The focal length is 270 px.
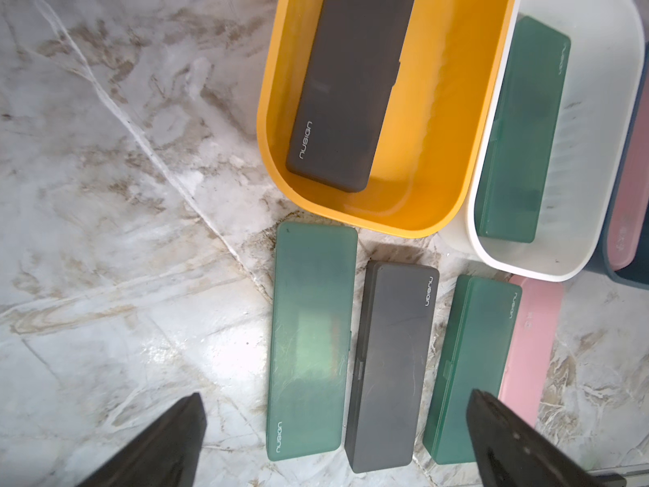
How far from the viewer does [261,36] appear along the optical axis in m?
0.22

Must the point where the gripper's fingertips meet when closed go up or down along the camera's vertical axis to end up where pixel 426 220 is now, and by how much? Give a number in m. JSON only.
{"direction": "up", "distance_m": 0.070}

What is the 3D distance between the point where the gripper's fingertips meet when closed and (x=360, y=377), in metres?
0.17

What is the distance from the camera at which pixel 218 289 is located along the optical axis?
0.23 metres

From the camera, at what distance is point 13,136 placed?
0.19 metres

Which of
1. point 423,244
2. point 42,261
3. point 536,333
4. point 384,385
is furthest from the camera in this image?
point 536,333

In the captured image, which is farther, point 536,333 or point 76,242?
point 536,333

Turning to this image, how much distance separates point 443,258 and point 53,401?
35.3 centimetres

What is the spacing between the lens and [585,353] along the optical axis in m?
0.36

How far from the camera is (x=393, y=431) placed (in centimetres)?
26.0

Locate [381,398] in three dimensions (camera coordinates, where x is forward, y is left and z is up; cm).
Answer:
(25.3, -5.4, -13.9)

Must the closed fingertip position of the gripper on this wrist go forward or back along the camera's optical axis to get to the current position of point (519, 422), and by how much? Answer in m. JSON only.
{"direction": "back", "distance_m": 0.021}

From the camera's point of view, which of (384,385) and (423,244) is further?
(423,244)

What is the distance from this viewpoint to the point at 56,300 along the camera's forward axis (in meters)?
0.20

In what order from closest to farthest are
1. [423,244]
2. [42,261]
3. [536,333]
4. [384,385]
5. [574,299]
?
[42,261] → [384,385] → [423,244] → [536,333] → [574,299]

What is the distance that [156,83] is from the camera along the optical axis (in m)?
0.21

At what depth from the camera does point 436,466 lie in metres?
0.31

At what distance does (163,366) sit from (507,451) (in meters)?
0.24

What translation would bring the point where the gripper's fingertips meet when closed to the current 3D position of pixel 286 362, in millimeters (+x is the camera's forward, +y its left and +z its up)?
(135, 35, -40)

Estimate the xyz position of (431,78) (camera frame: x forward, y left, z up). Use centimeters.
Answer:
(25.9, -10.3, 14.6)

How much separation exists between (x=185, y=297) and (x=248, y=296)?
4.9 centimetres

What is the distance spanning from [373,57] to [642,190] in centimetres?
32.8

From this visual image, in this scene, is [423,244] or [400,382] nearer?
[400,382]

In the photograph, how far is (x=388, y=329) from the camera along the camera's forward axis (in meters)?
0.25

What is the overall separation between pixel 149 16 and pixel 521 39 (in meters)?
0.31

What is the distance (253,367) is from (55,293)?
0.15m

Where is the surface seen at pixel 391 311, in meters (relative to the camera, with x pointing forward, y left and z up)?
(0.248, -0.062, -0.059)
